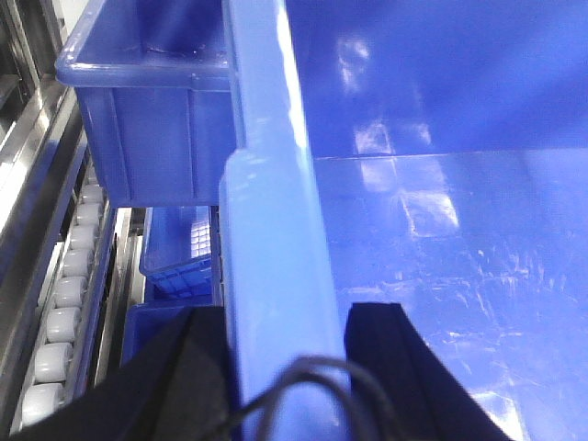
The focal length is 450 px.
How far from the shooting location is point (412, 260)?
0.298 metres

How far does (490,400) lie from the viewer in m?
0.257

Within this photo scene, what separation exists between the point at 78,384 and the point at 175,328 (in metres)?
0.378

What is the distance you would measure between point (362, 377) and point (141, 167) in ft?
1.351

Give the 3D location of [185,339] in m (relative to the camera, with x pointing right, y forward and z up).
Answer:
(-0.021, 0.097, -0.029)

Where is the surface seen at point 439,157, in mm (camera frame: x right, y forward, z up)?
(119, 345, 33)

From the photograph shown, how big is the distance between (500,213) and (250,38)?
0.832ft

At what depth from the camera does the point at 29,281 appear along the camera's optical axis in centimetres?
43.6

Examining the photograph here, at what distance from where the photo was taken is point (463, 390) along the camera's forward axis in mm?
77

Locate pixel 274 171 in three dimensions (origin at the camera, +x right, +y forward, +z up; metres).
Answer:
(-0.002, 0.108, 0.007)

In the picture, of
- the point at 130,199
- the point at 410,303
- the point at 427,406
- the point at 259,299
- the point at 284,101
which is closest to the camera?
the point at 427,406

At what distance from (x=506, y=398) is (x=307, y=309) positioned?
0.725 feet

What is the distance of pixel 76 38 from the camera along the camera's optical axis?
39.5 centimetres

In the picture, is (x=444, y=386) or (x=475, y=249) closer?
(x=444, y=386)

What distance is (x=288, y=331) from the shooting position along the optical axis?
3.71 inches

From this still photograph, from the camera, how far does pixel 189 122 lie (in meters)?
0.405

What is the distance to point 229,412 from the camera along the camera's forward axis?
0.082m

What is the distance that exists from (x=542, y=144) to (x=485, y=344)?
0.166 metres

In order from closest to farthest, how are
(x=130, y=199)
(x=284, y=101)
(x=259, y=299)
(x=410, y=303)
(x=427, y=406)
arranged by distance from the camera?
(x=427, y=406) < (x=259, y=299) < (x=284, y=101) < (x=410, y=303) < (x=130, y=199)

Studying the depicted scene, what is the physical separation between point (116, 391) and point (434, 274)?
253 millimetres

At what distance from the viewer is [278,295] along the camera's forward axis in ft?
0.327

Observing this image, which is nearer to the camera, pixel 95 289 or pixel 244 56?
pixel 244 56
